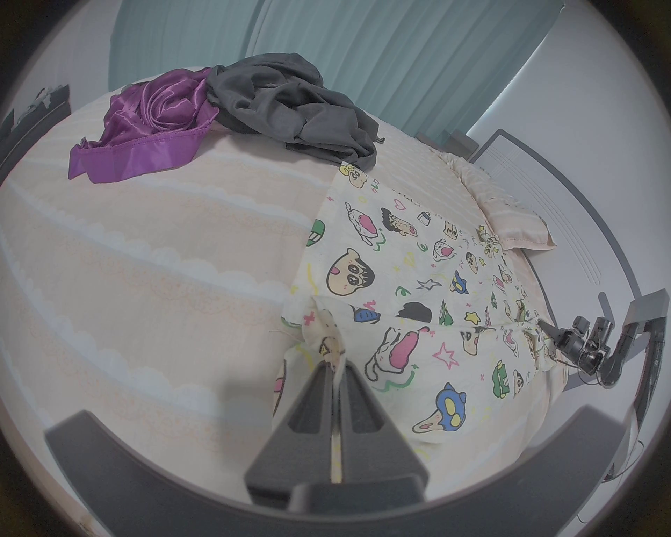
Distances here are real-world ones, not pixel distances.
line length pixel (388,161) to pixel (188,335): 18.3 inches.
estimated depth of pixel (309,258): 5.7 inches.
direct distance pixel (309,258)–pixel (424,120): 66.8 inches.
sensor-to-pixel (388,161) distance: 14.9 inches.
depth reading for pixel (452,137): 45.5 inches.
